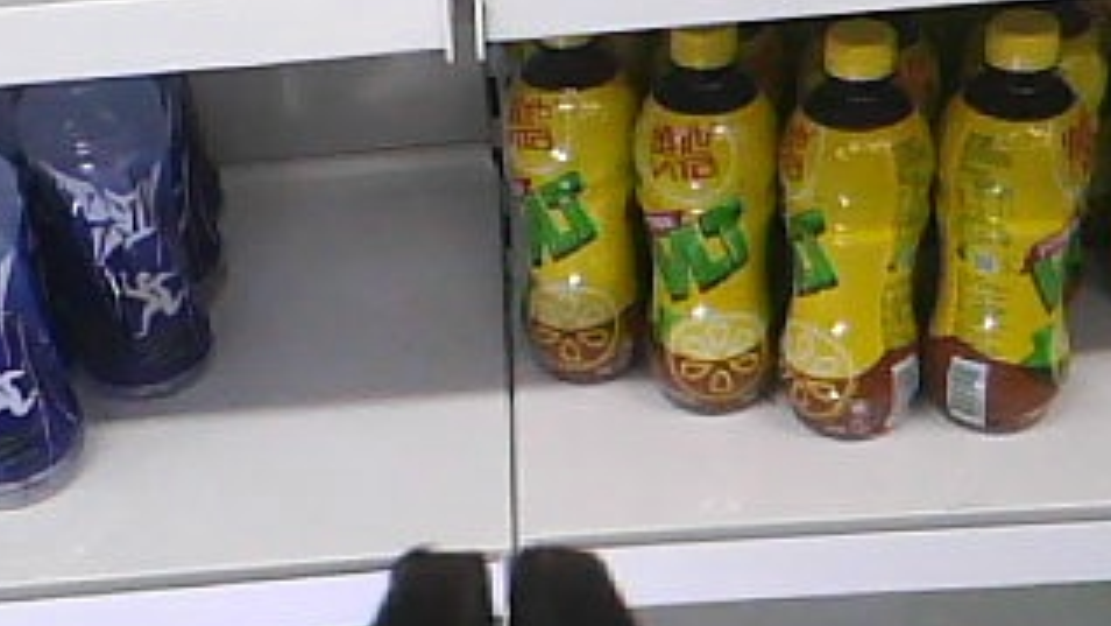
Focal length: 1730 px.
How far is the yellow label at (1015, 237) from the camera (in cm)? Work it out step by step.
True size ~ 5.5 cm
Edge pixels: (940, 233), (1069, 241)
Size in pixels = sqrt((1069 - 940)**2 + (241 - 233)**2) = 129 px
Depth = focal length * true size / size in pixels = 1730 * 5.5 / 129 = 73.8 cm
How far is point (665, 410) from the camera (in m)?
0.86
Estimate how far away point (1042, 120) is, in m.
0.74
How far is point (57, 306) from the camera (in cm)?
88.6
